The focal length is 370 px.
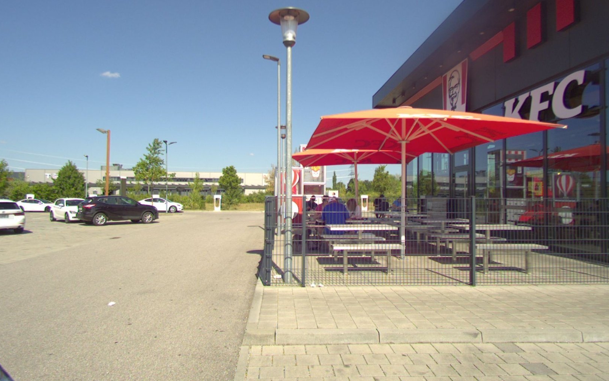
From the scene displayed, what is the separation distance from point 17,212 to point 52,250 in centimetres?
594

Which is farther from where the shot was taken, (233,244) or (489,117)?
(233,244)

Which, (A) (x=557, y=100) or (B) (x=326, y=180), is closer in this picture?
(A) (x=557, y=100)

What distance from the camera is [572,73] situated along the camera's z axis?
8.35 metres

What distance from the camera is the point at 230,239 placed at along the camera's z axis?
12802mm

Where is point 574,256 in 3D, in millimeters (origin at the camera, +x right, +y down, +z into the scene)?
(5831, 1383, 8426)

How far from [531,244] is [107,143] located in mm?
24688

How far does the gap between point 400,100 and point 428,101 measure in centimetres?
258

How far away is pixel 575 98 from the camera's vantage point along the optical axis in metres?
8.63

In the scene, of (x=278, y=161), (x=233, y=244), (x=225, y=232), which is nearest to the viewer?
(x=233, y=244)

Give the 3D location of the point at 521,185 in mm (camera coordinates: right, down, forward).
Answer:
(11023, -284, 19607)

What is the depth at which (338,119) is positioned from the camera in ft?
22.3

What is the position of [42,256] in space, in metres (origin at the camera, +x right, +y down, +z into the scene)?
(-7.02, 1.71, 9.69)

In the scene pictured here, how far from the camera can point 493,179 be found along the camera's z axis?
19.7 m

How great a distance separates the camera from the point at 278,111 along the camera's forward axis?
12.3m

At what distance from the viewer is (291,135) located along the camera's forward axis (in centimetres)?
567

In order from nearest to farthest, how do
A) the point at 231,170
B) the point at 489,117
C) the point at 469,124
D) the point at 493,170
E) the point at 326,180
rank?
1. the point at 489,117
2. the point at 469,124
3. the point at 326,180
4. the point at 493,170
5. the point at 231,170

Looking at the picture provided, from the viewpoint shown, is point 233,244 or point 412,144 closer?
point 412,144

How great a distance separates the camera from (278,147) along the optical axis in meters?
12.2

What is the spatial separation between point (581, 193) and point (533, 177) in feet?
6.63

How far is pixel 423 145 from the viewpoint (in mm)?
9660

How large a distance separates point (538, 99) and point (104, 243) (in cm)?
1368

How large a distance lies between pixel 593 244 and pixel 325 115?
9.70 m
